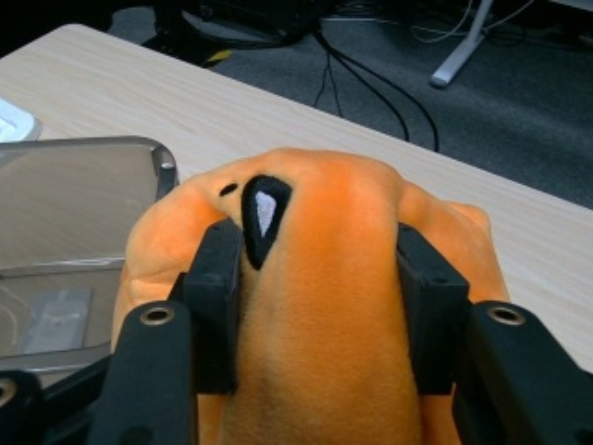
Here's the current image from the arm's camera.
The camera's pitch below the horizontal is 53 degrees.
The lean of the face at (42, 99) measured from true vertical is 90 degrees.
